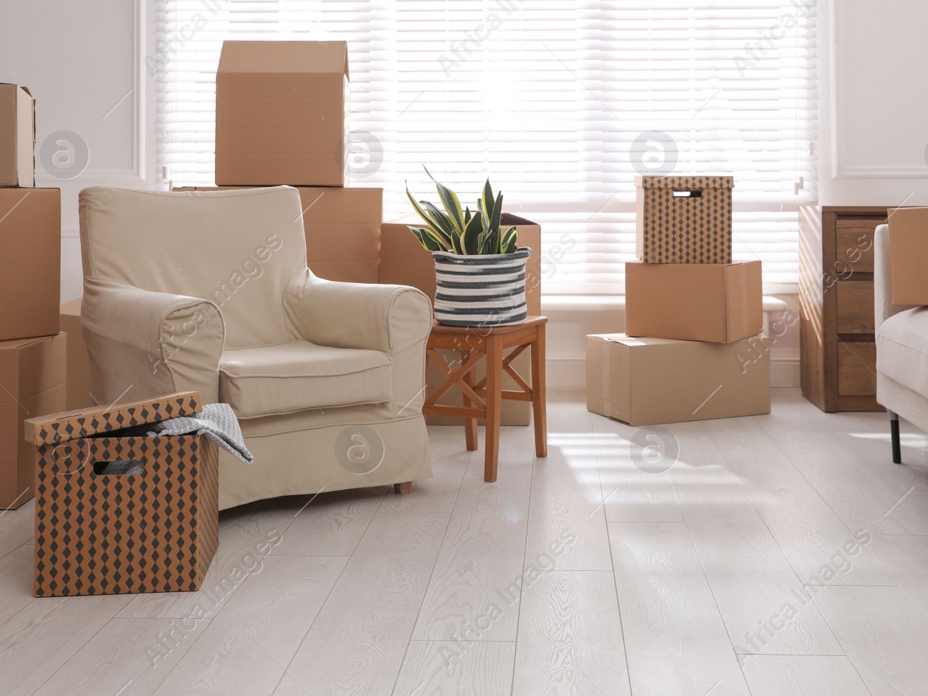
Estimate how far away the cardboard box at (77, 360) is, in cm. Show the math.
Edges: (71, 300), (80, 408)
True size ≈ 35.9 cm
Size in pixels = √((80 - 71)² + (408 - 300)²) = 108 px
Focal length ≈ 840 px
Depth = focal length · true size / size in pixels = 840 · 35.9 / 108 = 279.2 cm
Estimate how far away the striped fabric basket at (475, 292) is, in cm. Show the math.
Edges: (435, 288), (525, 288)
True size ≈ 26.8 cm
Size in pixels = 525 - 435 = 90 px
Depth = focal length · true size / size in pixels = 840 · 26.8 / 90 = 250.1 cm
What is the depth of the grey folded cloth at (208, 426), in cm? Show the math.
Edges: (149, 430), (254, 460)
True size ≈ 22.8 cm
Size in pixels = √((254 - 149)² + (460 - 430)²) = 109 px
Depth = focal length · true size / size in pixels = 840 · 22.8 / 109 = 175.7 cm
